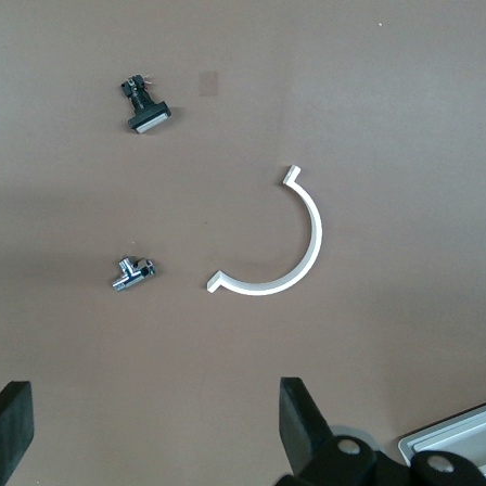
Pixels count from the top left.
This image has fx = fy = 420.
Laterally, the white curved strip located at (220, 280) lies away from the gripper tips by 5.7 centimeters to the right.
The z-distance from the camera to the white curved strip located at (220, 280) is 55.3 centimeters.
